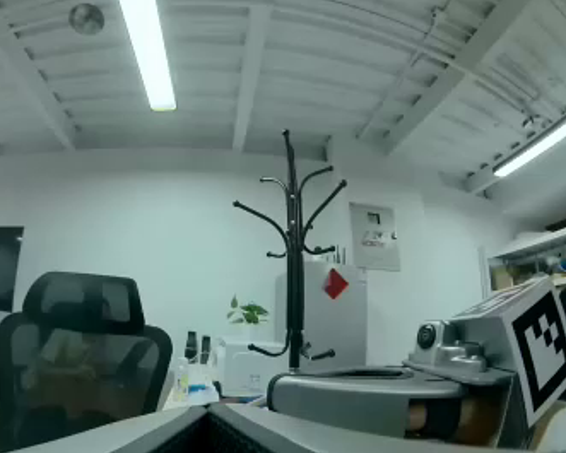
Question: Find a rack. Give the pixel, then the depth in centimeters.
Answer: (x=293, y=236), 82 centimetres

Question: Looking at this photo, is the spot at (x=394, y=200) or the spot at (x=272, y=288) farther from where the picture was taken?
Answer: The spot at (x=394, y=200)

